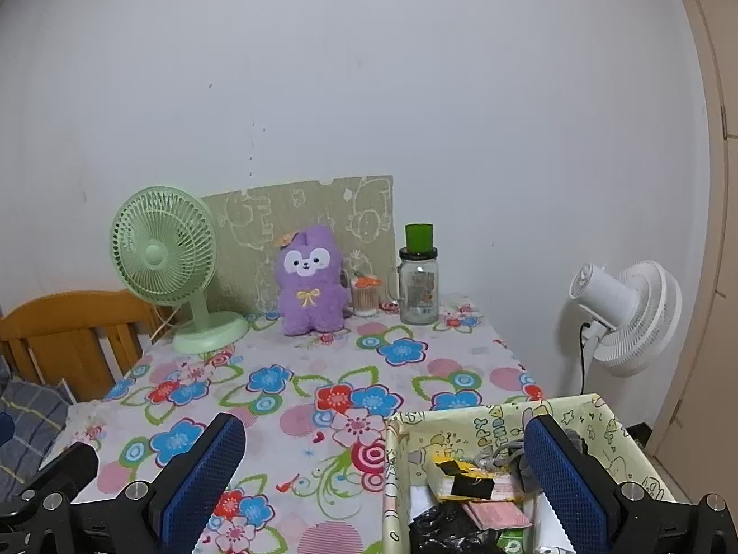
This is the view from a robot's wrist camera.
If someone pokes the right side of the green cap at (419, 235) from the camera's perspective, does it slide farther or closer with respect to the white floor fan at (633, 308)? farther
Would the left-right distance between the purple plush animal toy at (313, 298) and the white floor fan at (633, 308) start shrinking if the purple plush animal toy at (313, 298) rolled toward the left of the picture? no
